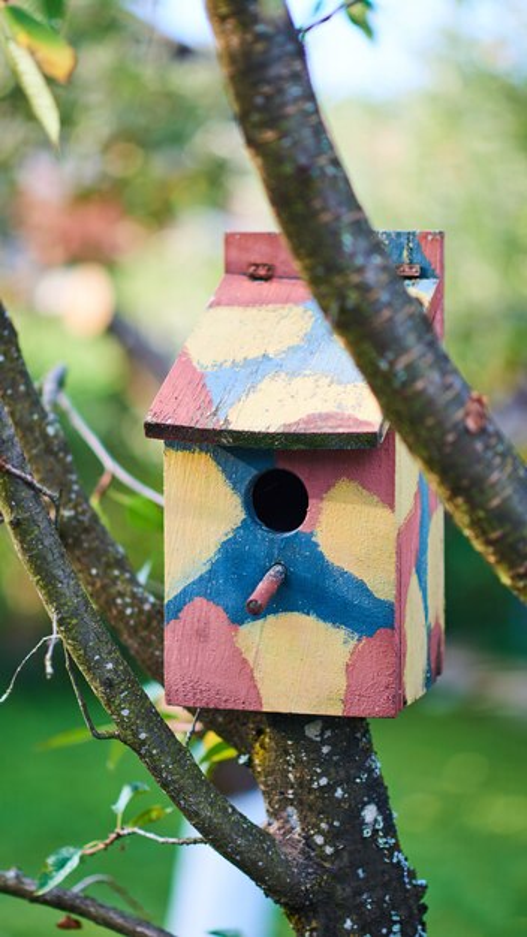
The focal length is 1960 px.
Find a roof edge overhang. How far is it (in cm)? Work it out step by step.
Position in the image: (265, 437)
Opposite edges: (145, 434), (382, 440)
Apparent size = √((382 - 145)² + (440 - 434)²) = 237 px
Actual size ≈ 13.7 cm
Distance = focal length × actual size / apparent size = 1960 × 13.7 / 237 = 113.3 cm
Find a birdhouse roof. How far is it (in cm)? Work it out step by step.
Position in the image: (274, 358)
Opposite edges: (151, 436), (439, 244)
Apparent size = √((439 - 151)² + (436 - 244)²) = 346 px
Actual size ≈ 20.6 cm
Distance = focal length × actual size / apparent size = 1960 × 20.6 / 346 = 116.7 cm
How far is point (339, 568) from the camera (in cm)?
115.5
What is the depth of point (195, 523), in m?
1.18
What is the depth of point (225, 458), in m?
1.17
